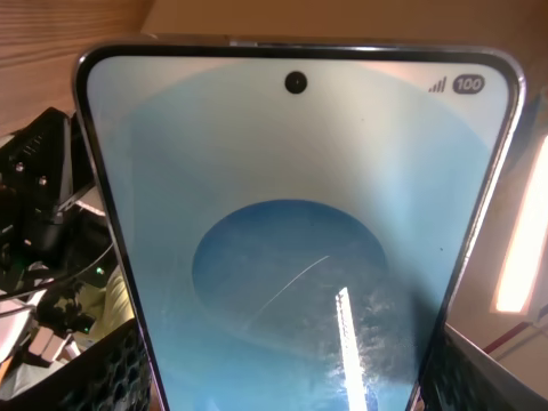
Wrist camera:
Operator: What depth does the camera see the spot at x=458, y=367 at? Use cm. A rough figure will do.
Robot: approx. 7 cm
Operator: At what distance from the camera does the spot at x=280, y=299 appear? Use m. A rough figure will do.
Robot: approx. 0.08 m
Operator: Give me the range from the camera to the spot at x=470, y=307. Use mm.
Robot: approx. 1747 mm
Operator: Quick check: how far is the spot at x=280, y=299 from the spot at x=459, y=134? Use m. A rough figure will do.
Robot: approx. 0.05 m
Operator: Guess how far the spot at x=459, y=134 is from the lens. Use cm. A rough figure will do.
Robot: approx. 6 cm
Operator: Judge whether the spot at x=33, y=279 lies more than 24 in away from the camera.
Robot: no
